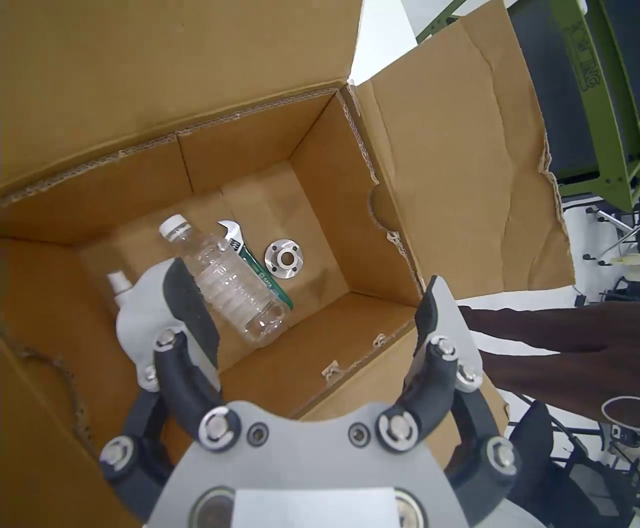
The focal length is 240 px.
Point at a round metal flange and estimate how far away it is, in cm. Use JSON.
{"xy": [284, 260], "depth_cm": 32.7}
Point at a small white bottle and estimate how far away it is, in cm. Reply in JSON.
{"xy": [115, 283], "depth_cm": 24.3}
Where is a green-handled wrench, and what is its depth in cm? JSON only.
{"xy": [252, 265], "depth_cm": 31.1}
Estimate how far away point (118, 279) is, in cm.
24.4
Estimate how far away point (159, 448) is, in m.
0.071
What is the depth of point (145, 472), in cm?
5.8
